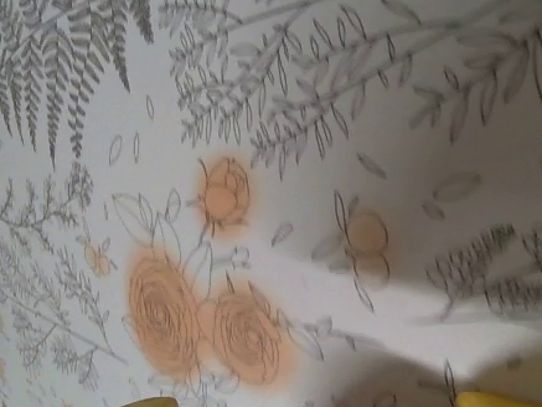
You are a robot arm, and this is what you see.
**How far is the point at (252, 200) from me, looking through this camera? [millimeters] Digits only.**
123

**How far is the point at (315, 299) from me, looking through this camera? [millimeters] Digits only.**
112

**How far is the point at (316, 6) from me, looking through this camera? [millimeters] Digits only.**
100

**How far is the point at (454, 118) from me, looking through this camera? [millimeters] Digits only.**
83

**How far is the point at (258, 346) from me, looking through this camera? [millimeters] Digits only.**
130

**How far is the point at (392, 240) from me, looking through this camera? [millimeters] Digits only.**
95

